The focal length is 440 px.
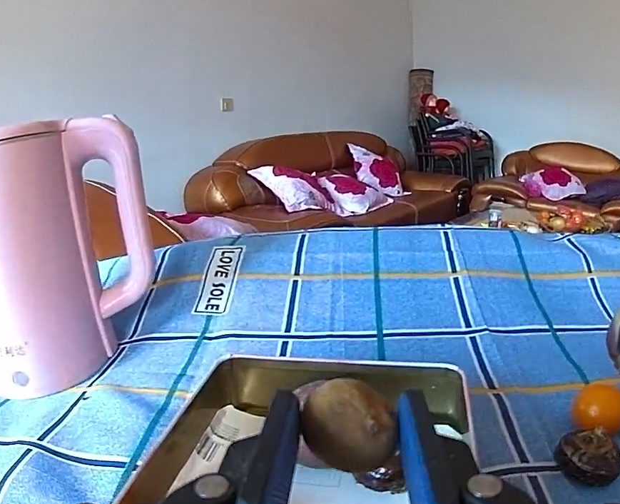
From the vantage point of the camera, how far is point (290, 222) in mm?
2095

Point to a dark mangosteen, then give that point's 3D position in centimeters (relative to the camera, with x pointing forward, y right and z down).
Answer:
(586, 455), at (18.0, 14.7, 10.7)

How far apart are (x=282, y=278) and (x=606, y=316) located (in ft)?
1.053

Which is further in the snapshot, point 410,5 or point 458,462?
point 410,5

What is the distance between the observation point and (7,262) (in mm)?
276

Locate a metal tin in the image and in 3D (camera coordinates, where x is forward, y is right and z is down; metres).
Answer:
(454, 383), at (0.229, 0.081, 0.074)

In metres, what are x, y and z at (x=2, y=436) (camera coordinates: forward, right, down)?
(0.240, -0.229, 0.126)

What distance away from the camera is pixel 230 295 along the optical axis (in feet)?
1.354

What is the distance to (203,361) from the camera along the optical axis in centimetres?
33.7

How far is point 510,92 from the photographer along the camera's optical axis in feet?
12.486

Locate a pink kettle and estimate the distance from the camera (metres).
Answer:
[34,263], 0.289 metres

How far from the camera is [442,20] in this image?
13.321ft

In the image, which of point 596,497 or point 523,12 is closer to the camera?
point 596,497

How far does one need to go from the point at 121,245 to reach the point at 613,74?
13.851 feet

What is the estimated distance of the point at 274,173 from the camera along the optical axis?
243.4 centimetres

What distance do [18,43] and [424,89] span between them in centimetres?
383.5

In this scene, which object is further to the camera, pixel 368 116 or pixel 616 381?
pixel 368 116

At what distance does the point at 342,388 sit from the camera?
0.377ft

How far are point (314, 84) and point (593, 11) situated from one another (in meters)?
2.814

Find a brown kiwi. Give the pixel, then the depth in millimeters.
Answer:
(350,432), 106 millimeters

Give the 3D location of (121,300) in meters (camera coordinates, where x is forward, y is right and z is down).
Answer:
(0.351, -0.163, 0.039)
